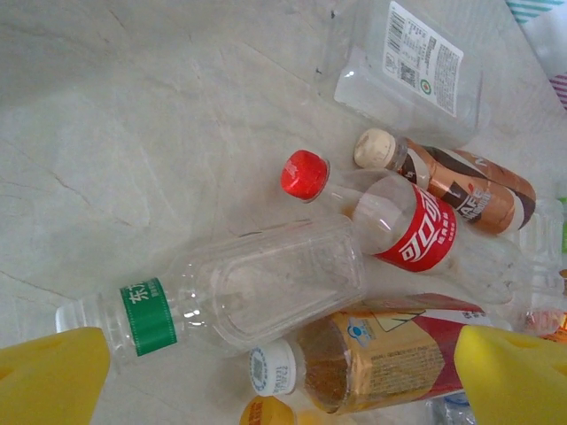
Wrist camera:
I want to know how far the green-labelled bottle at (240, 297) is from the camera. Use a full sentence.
The green-labelled bottle at (240, 297) has a depth from the camera of 17.5 centimeters.

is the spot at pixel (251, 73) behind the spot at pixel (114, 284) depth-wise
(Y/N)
Y

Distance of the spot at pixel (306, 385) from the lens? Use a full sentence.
The spot at pixel (306, 385) has a depth from the camera of 21.2 centimeters.

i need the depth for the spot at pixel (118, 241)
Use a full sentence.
As far as I can tell, the spot at pixel (118, 241) is 19.9 centimeters from the camera.

